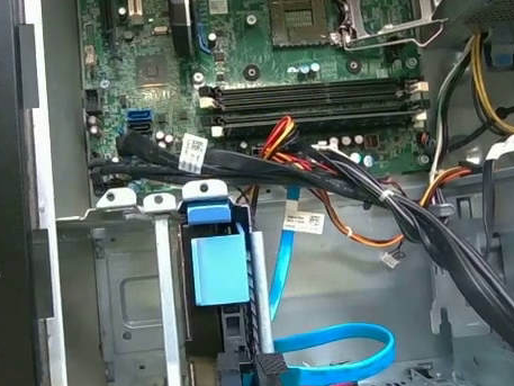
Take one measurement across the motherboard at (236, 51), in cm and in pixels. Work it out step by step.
True size: about 24.2 cm
Edge pixels: (81, 51), (417, 51)
Size in the image = 417 - 81 = 336 px
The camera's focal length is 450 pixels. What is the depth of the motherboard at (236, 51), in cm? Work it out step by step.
Distance = focal length * true size / size in the image = 450 * 24.2 / 336 = 32.4 cm
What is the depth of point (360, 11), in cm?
31.8
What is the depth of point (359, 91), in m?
0.32
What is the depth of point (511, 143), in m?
0.24
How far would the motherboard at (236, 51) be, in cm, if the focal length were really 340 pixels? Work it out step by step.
Distance = focal length * true size / size in the image = 340 * 24.2 / 336 = 24.5 cm
